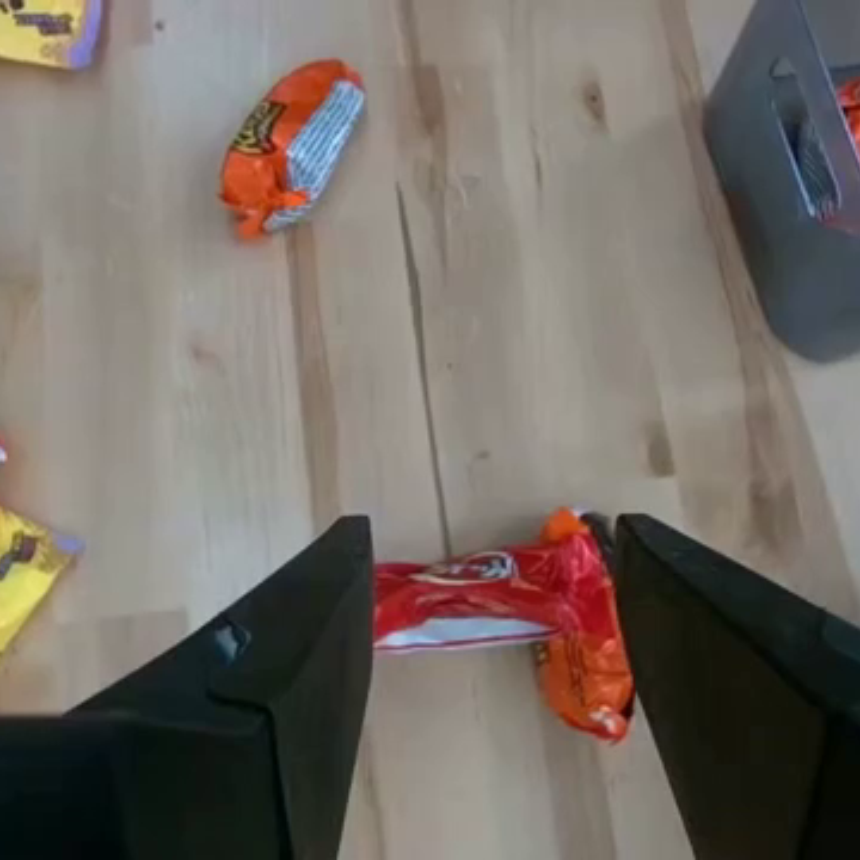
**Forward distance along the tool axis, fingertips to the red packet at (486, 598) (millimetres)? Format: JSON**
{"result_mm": 112}

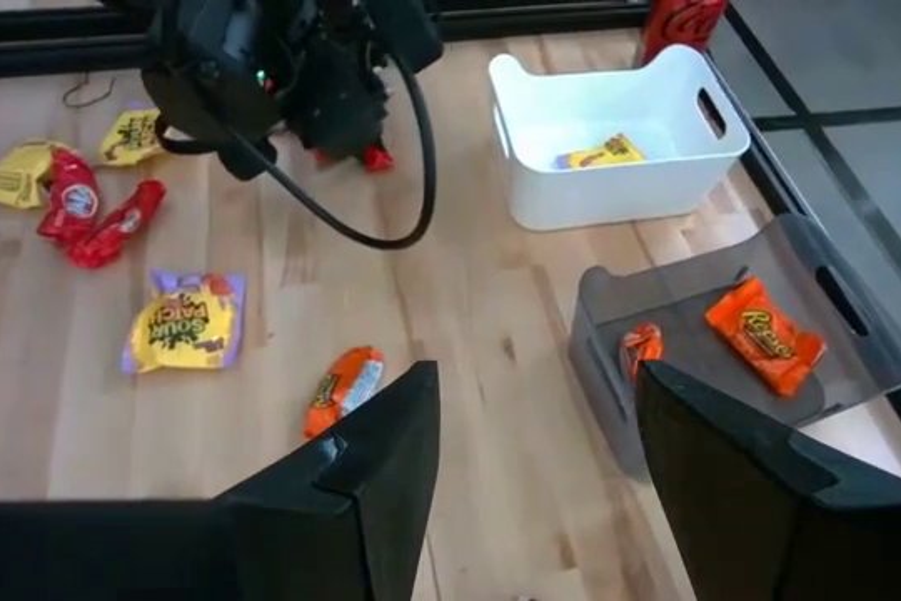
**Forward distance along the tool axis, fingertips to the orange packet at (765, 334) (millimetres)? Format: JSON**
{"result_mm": 274}

